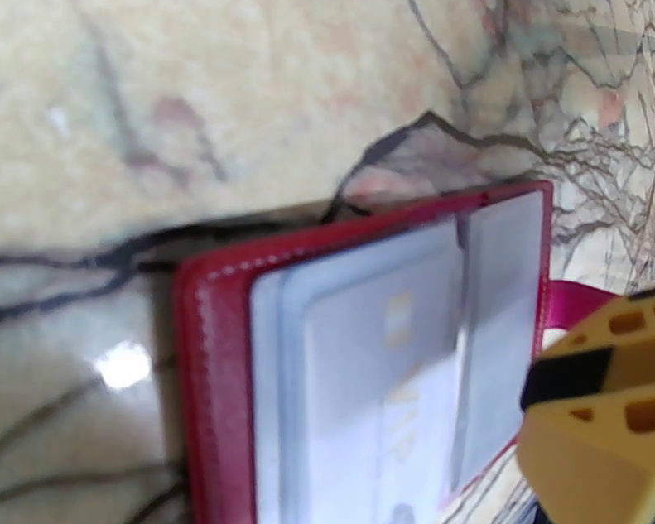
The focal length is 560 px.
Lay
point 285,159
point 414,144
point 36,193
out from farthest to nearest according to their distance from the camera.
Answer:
point 414,144 → point 285,159 → point 36,193

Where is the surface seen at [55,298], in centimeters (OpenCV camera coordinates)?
(-3.8, 0.5, 7.0)

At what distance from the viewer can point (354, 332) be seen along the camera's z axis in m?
0.109

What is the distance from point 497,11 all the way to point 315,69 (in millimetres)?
88

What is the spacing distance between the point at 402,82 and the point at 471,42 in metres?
0.039

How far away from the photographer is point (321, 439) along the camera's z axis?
10.7cm

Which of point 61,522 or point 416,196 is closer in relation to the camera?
point 61,522

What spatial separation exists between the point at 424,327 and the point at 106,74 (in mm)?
90

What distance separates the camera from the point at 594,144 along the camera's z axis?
250mm

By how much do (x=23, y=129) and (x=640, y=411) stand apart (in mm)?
113

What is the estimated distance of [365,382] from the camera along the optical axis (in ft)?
0.378

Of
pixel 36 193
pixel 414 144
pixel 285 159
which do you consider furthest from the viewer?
pixel 414 144

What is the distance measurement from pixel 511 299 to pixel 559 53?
10.9 cm

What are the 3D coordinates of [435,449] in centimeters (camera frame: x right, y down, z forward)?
(3.1, 5.2, 14.7)

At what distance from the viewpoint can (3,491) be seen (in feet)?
0.218

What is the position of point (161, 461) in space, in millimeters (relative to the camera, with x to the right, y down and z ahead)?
(-28, 34, 88)

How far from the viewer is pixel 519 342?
0.183 metres

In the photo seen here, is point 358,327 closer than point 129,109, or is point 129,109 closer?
point 129,109

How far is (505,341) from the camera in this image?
17.1cm

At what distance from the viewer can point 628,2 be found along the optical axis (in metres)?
0.311

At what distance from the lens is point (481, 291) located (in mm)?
152

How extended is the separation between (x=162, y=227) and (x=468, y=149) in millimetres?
97

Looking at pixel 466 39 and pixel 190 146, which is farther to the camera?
pixel 466 39
